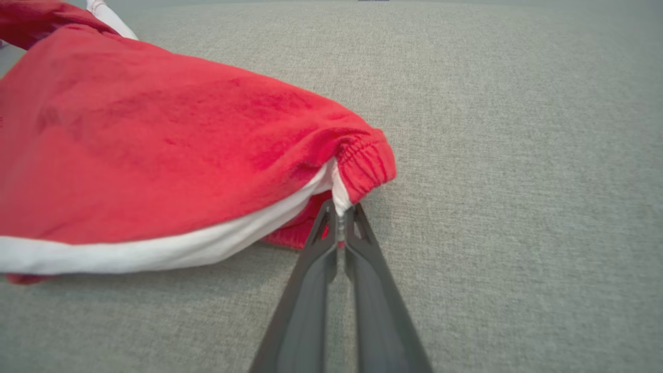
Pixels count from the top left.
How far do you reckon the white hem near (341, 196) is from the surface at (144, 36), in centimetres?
It's about 32.0 cm.

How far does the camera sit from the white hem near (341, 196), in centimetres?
It's roughly 9.4 cm from the lens.

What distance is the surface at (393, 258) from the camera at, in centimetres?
11.5 cm or so.

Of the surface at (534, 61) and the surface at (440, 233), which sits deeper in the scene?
The surface at (534, 61) is further away.

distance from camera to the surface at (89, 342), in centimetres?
I'd estimate 10.8 cm.

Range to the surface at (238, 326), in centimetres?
I'd say 10.6 cm.

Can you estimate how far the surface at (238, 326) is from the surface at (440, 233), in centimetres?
About 9.8 cm.

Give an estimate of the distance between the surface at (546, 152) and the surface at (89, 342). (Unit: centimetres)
About 24.8 cm, straight-line.

